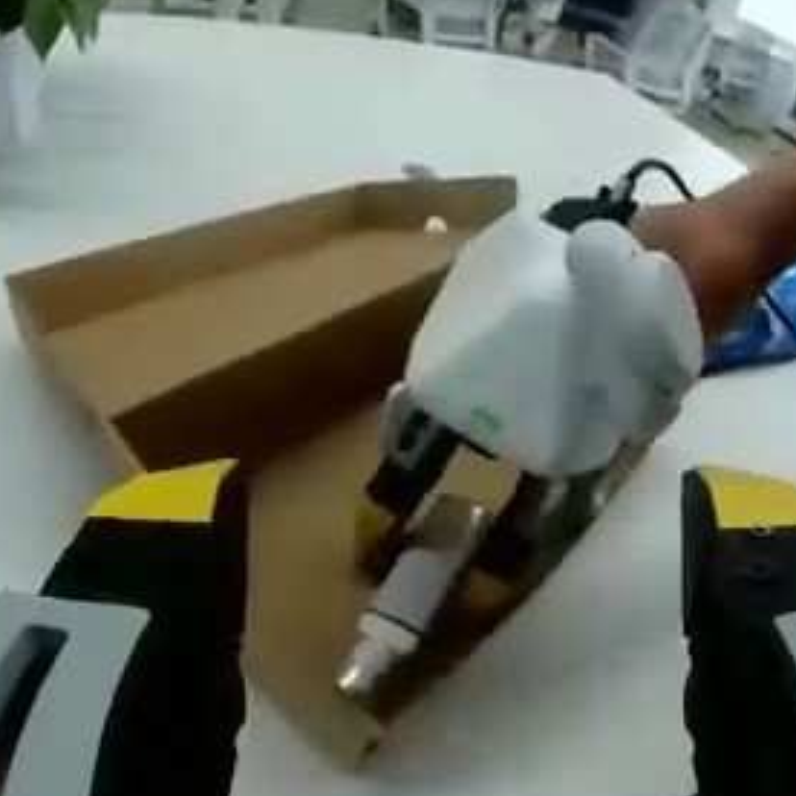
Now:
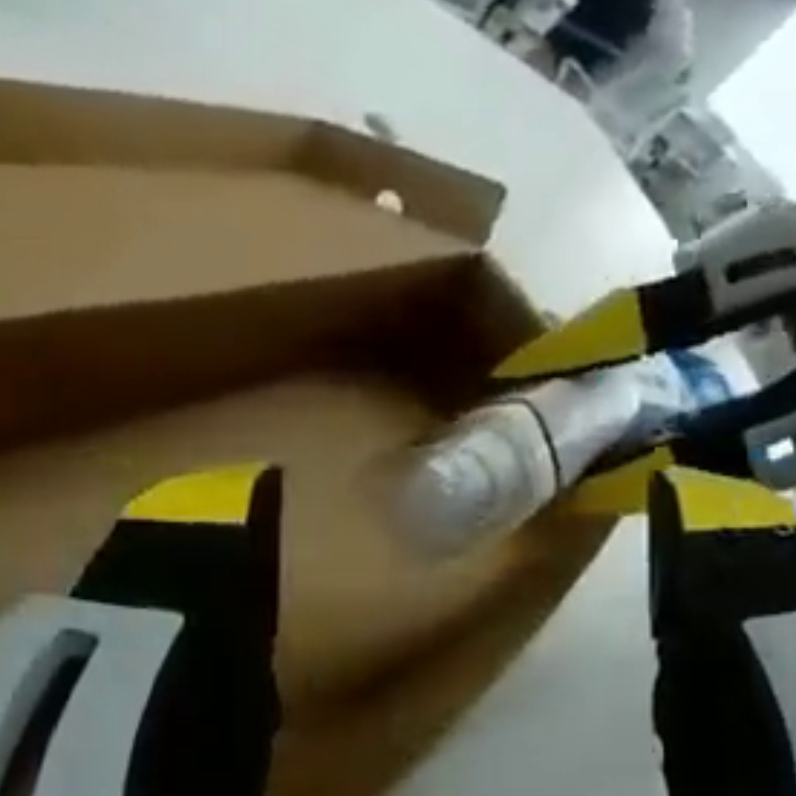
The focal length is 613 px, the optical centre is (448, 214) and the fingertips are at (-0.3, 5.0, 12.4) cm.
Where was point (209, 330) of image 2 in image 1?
[324, 354]
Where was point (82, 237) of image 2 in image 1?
[212, 324]
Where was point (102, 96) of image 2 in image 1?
[187, 232]
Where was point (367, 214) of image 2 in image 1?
[422, 240]
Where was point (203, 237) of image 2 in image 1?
[298, 296]
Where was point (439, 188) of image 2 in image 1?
[467, 199]
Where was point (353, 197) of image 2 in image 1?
[408, 232]
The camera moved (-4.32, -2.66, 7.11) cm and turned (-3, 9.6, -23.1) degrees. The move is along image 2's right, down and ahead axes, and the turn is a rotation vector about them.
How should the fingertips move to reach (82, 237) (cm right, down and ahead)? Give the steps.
Same point in image 1: (212, 324)
Lens distortion: noticeable, but triangulation still works here
Without the rotation = (212, 324) rotated by (3, -9.6, 23.1) degrees = (68, 169)
Parallax in y = 169 - 237 = -68 px
Pixels from centre = 169 - 214 = -45 px
Depth = (focal length * move down - pixels from centre * move ahead) / parallax = (613 * (-2.66) - (-45) * 7.11) / (-68) = (-1630.58 - (-319.95)) / (-68) = -1310.63 / (-68) = 19.3 cm
Right of the camera: about -13.3 cm
Down from the camera: about 0.9 cm
Offset = (right, down, depth) - fingertips = (-13.3, 0.9, 19.3) - (-0.3, 5.0, 12.4) = (-13.0, -4.1, 6.9) cm
Would the fingertips close on that exact spot? no
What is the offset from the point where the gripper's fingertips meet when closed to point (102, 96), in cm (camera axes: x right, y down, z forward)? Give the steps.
Same point in image 1: (187, 232)
Lens distortion: too large to triangulate
Depth: about 27.2 cm
Right of the camera: about -17.6 cm
Down from the camera: about -6.0 cm
Offset = (right, down, depth) - fingertips = (-17.6, -6.0, 27.2) - (-0.3, 5.0, 12.4) = (-17.3, -11.0, 14.8) cm
Would the fingertips close on that exact spot? no
